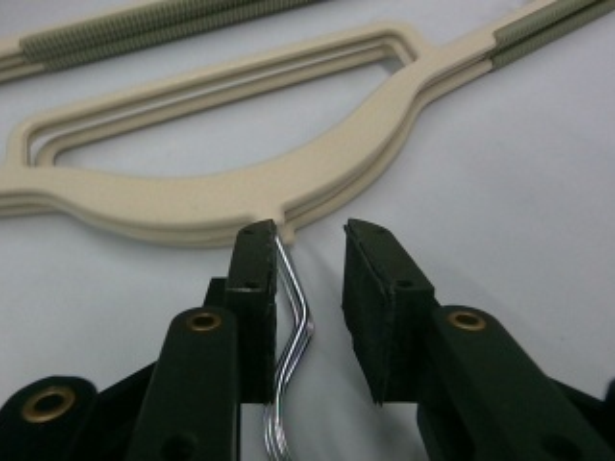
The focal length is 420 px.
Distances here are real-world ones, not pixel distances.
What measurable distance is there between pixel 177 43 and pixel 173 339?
0.161 metres

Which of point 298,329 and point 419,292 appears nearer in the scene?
point 419,292

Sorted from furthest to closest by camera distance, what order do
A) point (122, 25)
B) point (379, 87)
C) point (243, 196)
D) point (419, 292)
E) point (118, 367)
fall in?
1. point (122, 25)
2. point (379, 87)
3. point (243, 196)
4. point (118, 367)
5. point (419, 292)

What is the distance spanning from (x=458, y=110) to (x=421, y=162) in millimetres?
29

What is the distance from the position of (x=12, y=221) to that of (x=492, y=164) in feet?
0.537

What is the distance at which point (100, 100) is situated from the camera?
6.23 inches

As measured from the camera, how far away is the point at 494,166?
0.466 ft

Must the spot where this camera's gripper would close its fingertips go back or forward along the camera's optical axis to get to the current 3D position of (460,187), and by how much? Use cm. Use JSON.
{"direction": "forward", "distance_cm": 2.6}

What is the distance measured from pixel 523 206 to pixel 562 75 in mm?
66

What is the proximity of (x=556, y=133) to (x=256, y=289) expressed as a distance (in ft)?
0.420

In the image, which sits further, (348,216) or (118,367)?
(348,216)

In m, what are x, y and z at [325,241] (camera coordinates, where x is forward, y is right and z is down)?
(0.129, 0.005, 0.003)

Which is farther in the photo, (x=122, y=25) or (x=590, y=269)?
(x=122, y=25)

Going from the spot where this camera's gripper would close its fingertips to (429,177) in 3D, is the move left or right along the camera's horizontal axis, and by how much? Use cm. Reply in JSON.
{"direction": "right", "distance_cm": 4.0}

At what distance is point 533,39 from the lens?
171 mm

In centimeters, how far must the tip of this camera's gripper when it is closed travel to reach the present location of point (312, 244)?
1.6

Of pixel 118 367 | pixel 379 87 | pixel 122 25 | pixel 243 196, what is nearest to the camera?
pixel 118 367

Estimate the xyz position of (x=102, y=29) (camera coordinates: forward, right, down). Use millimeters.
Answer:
(177, -90, -89)

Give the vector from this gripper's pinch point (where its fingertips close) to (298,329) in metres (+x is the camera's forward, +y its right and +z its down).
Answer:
(0.001, -0.003, 0.018)

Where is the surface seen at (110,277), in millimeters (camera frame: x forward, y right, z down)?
(124, -61, 15)

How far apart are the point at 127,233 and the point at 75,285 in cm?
2.2

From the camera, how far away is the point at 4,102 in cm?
16.7

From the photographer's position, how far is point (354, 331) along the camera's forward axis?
0.353ft

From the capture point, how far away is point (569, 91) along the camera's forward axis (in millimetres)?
159

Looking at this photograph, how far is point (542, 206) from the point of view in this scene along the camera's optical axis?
13.4cm

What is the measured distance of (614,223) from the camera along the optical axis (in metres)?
0.130

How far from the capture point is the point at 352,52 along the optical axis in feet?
0.566
